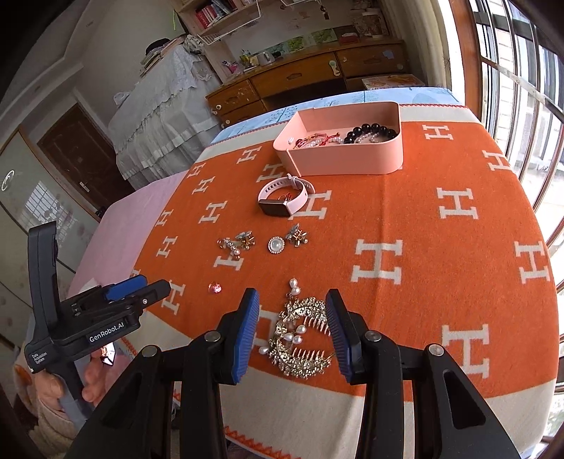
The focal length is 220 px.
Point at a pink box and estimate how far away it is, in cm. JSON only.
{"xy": [369, 158], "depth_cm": 22.7}
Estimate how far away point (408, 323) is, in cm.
14.6
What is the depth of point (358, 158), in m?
0.233
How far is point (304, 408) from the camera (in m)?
0.138
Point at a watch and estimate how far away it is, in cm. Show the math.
Location: (275, 208)
Edge pixels: (262, 210), (306, 180)
Span in pixels = √((306 − 262)² + (210 − 180)²) = 53 px
Real span ≈ 6.7 cm
Depth = focal length × real span / span in pixels = 220 × 6.7 / 53 = 27.8 cm
